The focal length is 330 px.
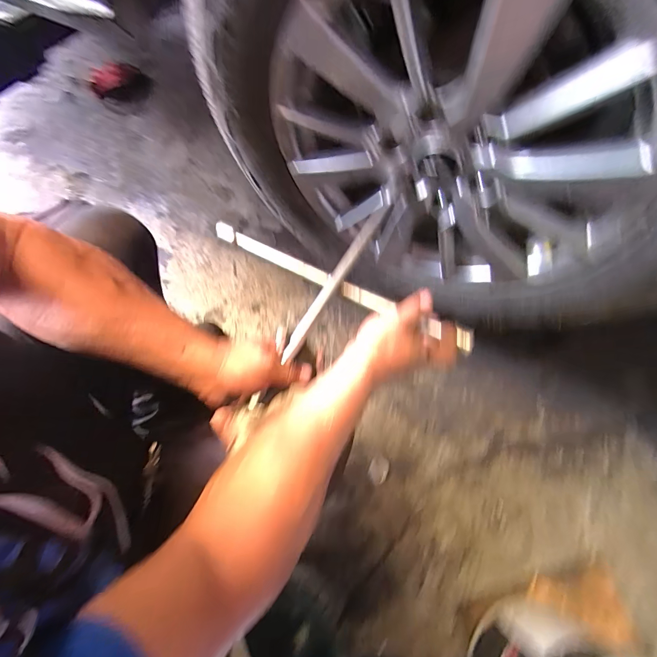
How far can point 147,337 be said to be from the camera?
0.341m

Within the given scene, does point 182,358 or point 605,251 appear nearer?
point 182,358

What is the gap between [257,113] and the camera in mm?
484

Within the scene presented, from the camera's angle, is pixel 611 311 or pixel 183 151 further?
pixel 183 151

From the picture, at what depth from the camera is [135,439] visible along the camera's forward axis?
589 millimetres

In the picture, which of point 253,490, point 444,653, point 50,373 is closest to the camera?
point 253,490

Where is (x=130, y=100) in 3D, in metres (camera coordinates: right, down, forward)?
(-0.639, -0.737, 1.061)

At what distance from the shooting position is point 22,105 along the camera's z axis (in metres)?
1.016

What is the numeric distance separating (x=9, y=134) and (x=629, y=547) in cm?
194.4

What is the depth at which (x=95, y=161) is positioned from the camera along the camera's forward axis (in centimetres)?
97.1

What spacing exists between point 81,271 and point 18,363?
1.114ft

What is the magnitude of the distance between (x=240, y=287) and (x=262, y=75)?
0.515 metres

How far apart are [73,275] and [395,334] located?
1.048ft

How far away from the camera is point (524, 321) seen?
58.6 cm

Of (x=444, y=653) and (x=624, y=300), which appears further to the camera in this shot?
(x=444, y=653)

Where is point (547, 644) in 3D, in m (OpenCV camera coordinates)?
(0.335, 0.483, 0.502)

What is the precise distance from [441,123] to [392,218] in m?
0.178

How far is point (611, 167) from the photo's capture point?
34.2cm

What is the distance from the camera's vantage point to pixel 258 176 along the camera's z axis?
601 millimetres

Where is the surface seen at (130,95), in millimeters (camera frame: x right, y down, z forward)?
(-651, -767, 1081)

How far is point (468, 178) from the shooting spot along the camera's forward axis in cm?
46.3

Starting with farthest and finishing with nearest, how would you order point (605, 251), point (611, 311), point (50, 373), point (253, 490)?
point (50, 373) > point (611, 311) > point (605, 251) > point (253, 490)

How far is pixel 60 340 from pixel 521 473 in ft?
2.844
